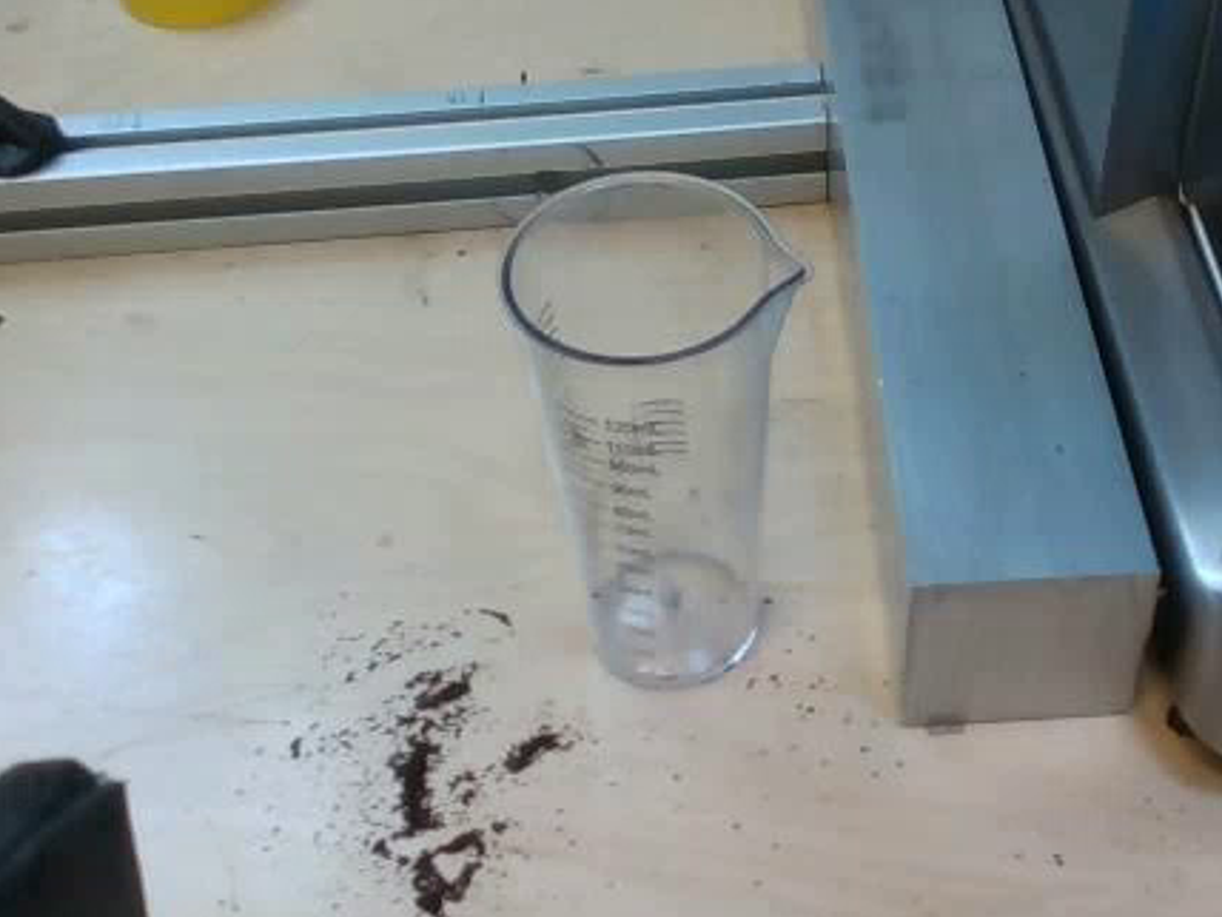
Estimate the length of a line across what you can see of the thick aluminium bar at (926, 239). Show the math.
Actual span ≈ 5.3 cm
Endpoints: (846, 250), (1064, 223)
Apparent span = √((1064 - 846)² + (250 - 223)²) = 220 px
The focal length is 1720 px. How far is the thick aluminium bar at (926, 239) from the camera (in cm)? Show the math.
Distance = focal length × actual span / apparent span = 1720 × 5.3 / 220 = 41.4 cm
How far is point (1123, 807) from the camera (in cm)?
37.0
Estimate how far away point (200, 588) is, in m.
0.421
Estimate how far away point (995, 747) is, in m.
0.381
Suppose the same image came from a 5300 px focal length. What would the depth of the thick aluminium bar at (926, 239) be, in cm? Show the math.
Distance = focal length × actual span / apparent span = 5300 × 5.3 / 220 = 127.7 cm
